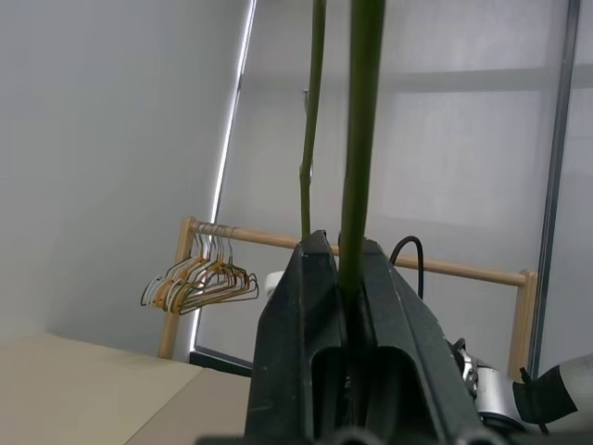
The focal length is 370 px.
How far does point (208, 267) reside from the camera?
843 mm

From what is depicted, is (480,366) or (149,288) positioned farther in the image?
(149,288)

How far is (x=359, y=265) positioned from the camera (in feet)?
0.231

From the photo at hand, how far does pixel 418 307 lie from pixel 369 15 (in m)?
0.050

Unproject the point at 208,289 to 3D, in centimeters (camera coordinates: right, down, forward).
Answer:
(-19.7, 14.9, 83.3)

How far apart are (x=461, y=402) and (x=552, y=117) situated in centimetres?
153.4

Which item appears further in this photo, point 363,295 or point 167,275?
point 167,275

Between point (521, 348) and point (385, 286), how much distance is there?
89.1cm

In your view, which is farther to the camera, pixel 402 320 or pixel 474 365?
pixel 474 365

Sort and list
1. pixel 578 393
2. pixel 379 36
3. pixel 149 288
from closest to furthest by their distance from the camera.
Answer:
pixel 379 36
pixel 578 393
pixel 149 288

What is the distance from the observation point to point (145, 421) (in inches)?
21.38

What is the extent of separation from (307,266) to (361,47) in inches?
1.61

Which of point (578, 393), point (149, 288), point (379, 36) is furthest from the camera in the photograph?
point (149, 288)

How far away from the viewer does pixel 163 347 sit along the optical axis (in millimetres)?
836

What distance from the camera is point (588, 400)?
313 mm

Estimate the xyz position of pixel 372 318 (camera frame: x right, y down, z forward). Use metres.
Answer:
(0.013, 0.016, 0.063)

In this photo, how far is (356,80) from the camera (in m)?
0.059

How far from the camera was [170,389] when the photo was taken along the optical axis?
0.671 meters

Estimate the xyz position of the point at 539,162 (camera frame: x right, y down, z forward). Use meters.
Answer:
(0.853, -0.217, 1.253)

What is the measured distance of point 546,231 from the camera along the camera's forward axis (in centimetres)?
121.9

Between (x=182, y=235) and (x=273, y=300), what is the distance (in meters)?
0.836

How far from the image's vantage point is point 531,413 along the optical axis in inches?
13.04

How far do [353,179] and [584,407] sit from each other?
0.387 m
